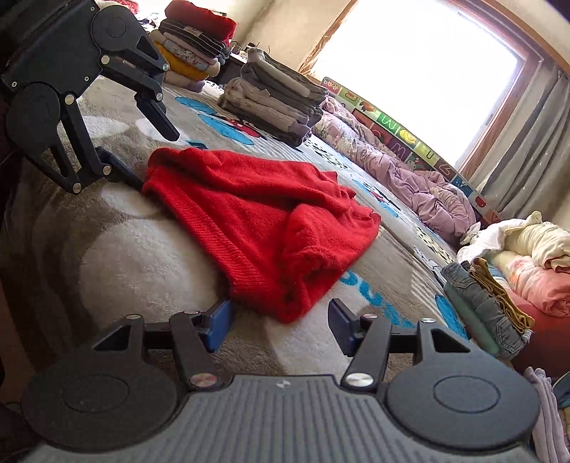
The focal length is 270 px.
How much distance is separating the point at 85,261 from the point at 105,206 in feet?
0.163

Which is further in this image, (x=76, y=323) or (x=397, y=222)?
(x=397, y=222)

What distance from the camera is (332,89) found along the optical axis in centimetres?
173.0

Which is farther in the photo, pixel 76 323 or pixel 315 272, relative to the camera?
pixel 315 272

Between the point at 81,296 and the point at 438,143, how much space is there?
207.1cm

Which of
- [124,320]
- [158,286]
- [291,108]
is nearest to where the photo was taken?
[124,320]

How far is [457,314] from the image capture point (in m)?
0.373

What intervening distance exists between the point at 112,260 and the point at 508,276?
3.163 ft

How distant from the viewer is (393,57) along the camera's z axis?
5.057 ft

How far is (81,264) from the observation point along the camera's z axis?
0.117 meters

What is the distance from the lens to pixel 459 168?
153.9 cm

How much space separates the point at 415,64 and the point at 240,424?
2.245m

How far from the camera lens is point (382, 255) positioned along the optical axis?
36.4cm

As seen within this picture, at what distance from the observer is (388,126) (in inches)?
64.42

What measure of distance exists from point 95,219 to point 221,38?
60.7cm

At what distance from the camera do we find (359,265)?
0.931ft

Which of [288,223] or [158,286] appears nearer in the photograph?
[158,286]

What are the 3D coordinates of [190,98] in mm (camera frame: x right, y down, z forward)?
(-197, -310, 495)

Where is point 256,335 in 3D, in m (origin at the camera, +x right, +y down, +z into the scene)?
(-0.014, 0.054, 0.144)

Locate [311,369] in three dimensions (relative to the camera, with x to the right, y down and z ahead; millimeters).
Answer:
(17, 74, 140)

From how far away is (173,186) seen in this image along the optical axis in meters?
0.193

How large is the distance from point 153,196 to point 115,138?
0.097 m

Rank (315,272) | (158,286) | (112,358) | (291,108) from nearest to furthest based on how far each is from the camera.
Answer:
(112,358), (158,286), (315,272), (291,108)
